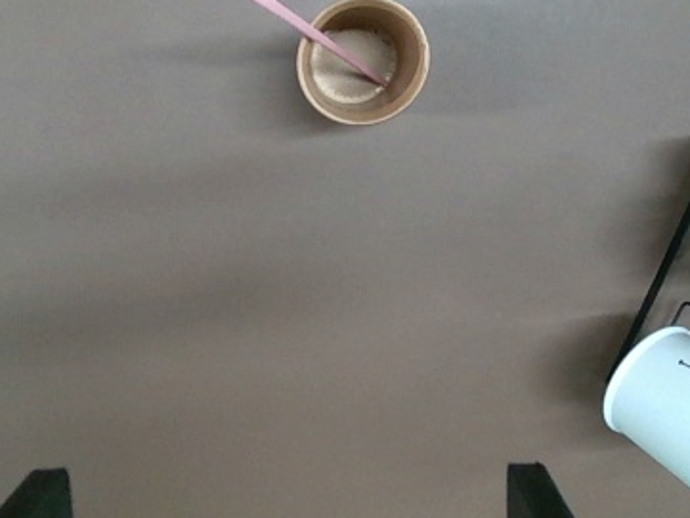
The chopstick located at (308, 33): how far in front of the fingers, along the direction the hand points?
29.8 cm.
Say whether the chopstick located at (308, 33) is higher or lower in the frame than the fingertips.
Higher.
